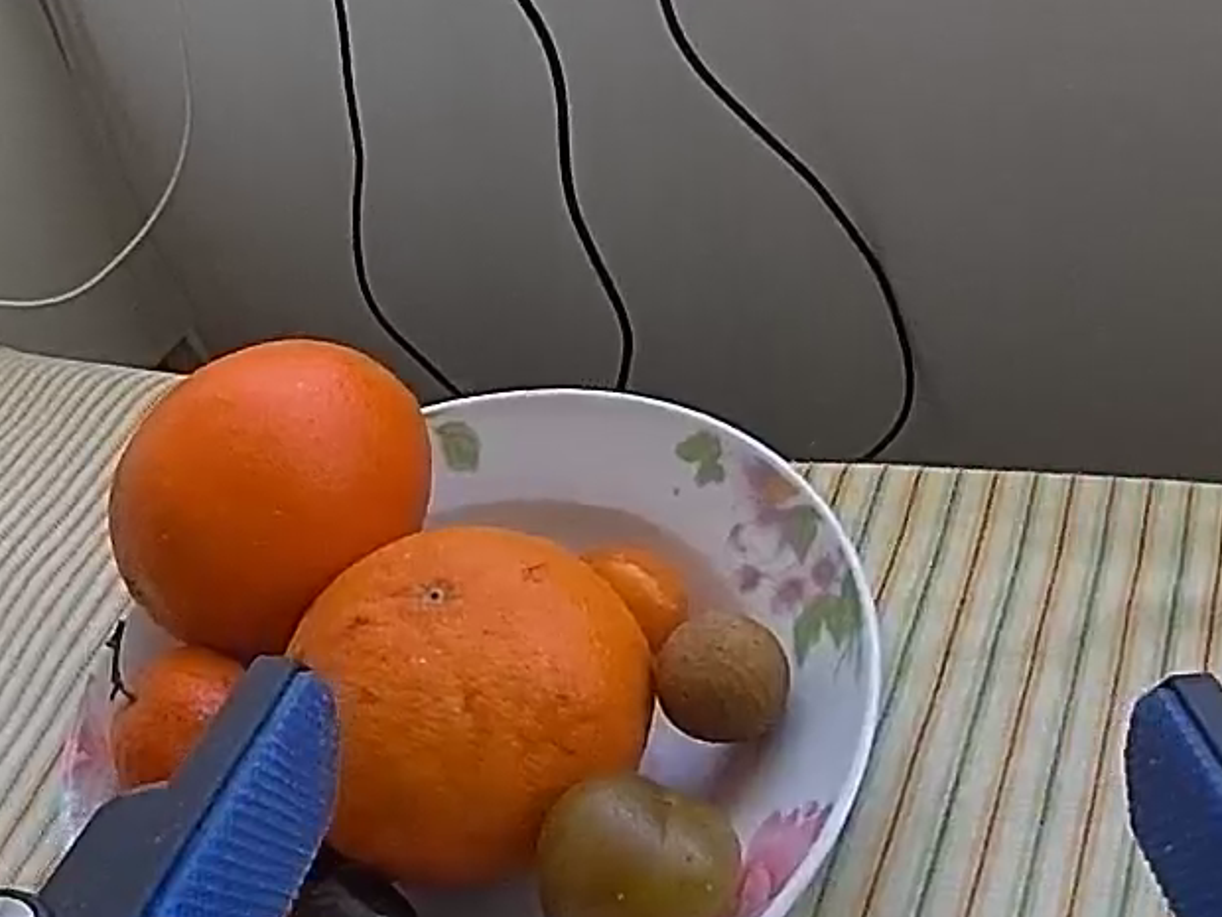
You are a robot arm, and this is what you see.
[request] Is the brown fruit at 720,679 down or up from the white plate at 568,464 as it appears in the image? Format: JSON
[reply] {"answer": "down"}
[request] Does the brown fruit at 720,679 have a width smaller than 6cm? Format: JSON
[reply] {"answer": true}
